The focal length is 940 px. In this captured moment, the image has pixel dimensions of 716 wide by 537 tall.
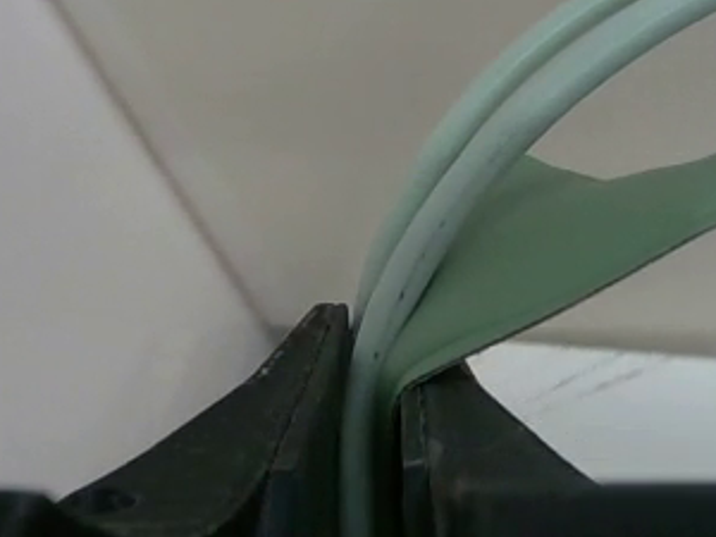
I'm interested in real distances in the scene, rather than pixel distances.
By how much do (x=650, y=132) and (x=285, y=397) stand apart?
0.465 metres

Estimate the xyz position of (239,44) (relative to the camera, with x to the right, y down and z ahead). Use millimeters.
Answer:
(-71, -138, 572)

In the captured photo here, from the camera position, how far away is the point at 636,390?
26.17 inches

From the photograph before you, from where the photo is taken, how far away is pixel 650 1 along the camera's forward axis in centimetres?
11.2

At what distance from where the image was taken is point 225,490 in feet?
0.257

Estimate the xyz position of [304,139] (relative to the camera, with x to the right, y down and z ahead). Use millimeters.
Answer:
(-35, -86, 625)

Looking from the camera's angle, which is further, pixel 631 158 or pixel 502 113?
pixel 631 158

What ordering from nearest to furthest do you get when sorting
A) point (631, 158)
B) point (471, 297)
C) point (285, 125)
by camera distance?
point (471, 297), point (631, 158), point (285, 125)

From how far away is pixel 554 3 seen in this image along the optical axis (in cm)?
47.1

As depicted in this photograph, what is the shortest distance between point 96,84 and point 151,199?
0.098 meters

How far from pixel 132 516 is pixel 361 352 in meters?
0.047

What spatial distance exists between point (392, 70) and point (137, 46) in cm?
17.4

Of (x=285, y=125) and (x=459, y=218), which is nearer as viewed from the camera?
(x=459, y=218)

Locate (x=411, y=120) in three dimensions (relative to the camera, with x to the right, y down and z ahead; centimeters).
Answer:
(3.4, -9.2, 57.7)

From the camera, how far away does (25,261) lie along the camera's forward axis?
23.46 inches

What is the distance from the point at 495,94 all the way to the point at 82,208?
55.1cm

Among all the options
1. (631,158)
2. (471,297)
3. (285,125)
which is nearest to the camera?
(471,297)

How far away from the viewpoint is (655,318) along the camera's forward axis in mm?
659

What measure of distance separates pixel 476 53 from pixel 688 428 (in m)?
0.304

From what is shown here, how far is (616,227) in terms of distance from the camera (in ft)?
0.374

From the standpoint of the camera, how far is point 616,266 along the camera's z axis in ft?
0.361

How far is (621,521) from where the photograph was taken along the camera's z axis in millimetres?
38

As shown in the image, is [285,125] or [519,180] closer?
[519,180]
